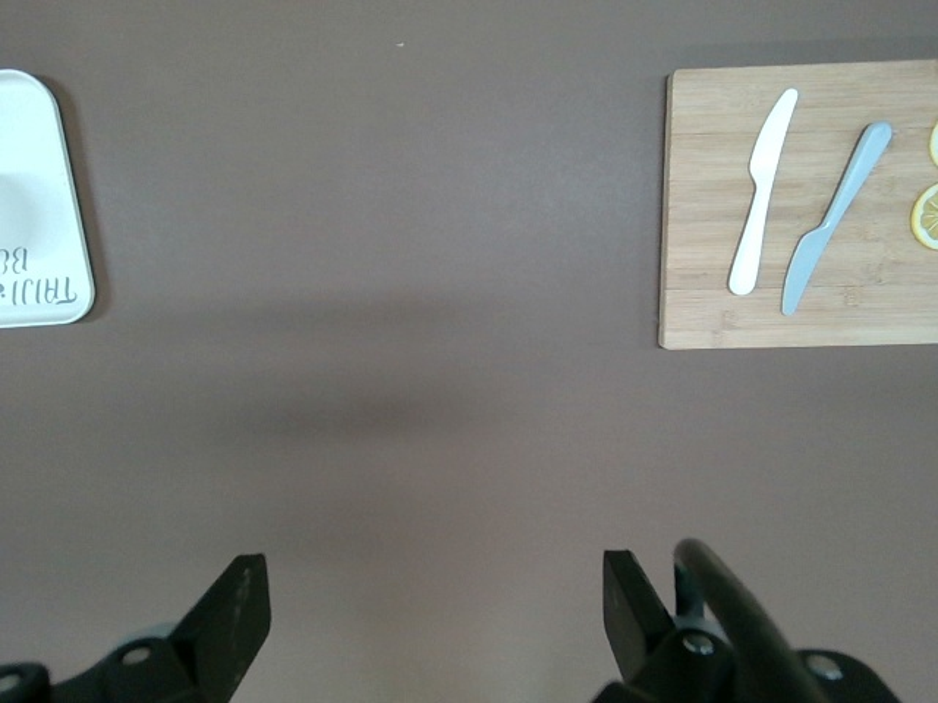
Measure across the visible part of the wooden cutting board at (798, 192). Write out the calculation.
Real span ~ 23.7 cm
Edges: (798, 66), (798, 344)
Span in the image = 344 - 66 = 278 px
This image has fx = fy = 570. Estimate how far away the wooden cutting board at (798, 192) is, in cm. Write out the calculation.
Depth = focal length * real span / span in the image = 570 * 23.7 / 278 = 48.6 cm
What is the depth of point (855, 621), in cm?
58.2
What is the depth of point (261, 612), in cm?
14.6
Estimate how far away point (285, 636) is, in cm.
59.9
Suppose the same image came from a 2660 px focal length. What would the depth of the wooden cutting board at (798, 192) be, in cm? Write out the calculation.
Depth = focal length * real span / span in the image = 2660 * 23.7 / 278 = 226.8 cm
